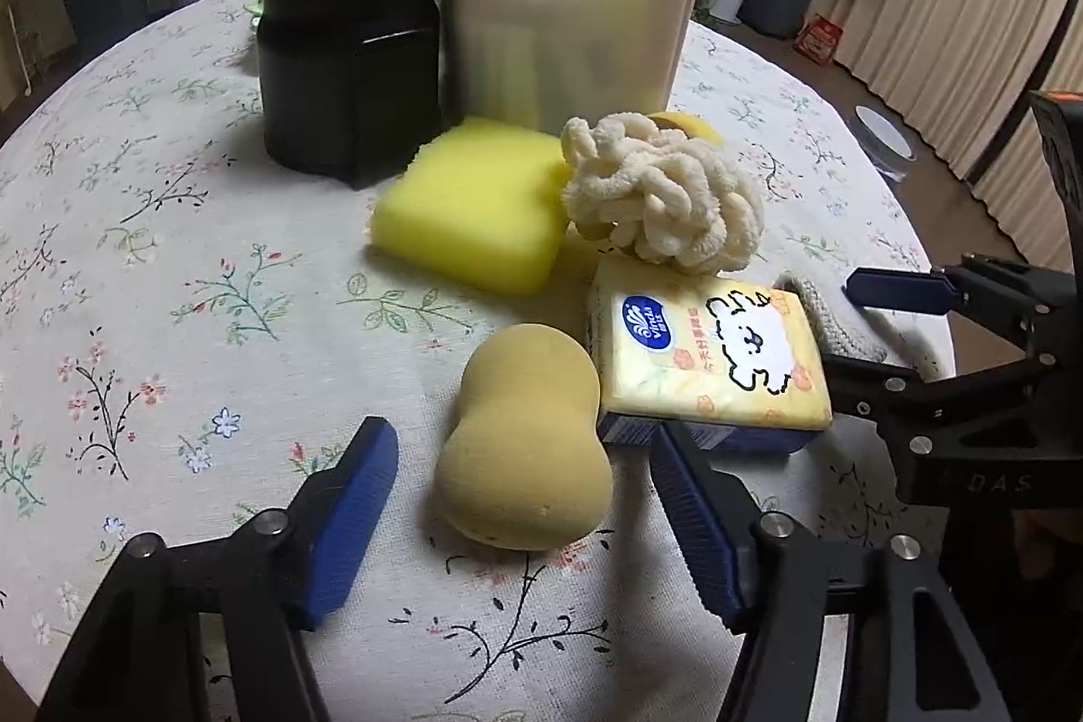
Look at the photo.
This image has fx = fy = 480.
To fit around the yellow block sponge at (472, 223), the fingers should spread 56 mm.
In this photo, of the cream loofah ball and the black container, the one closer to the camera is the cream loofah ball.
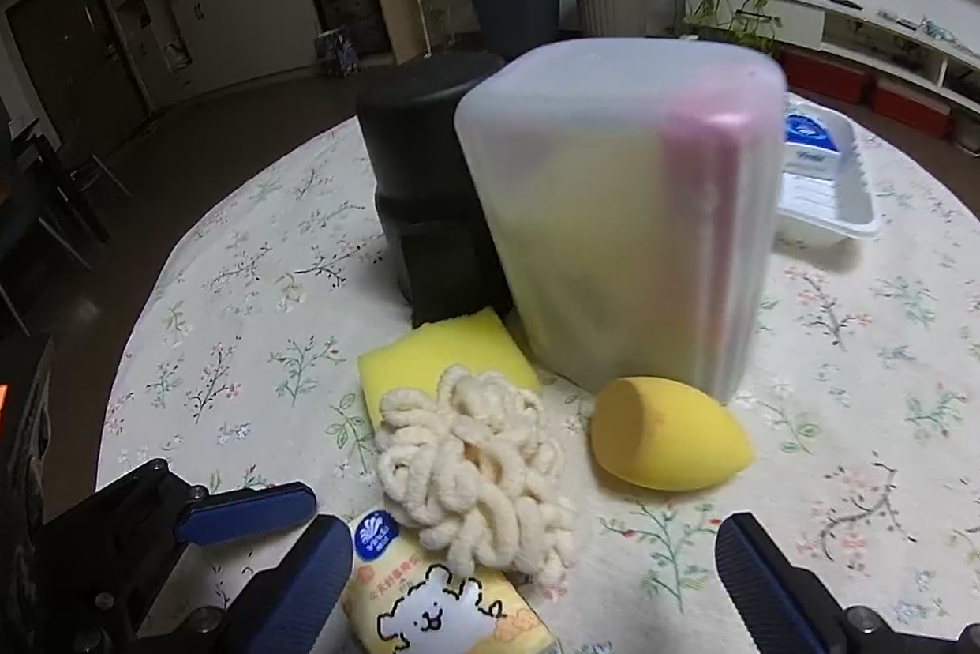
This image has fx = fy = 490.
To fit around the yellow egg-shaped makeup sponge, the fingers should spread 38 mm.
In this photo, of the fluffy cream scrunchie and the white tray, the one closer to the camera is the fluffy cream scrunchie.
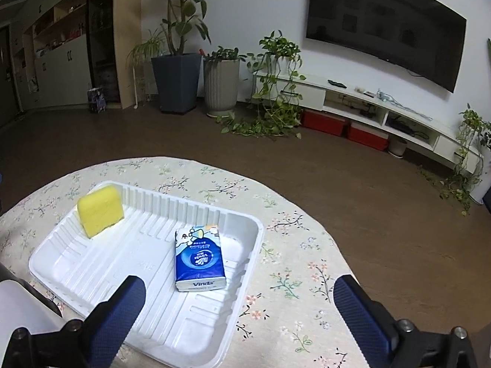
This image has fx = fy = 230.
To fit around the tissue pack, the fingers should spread 50 mm.
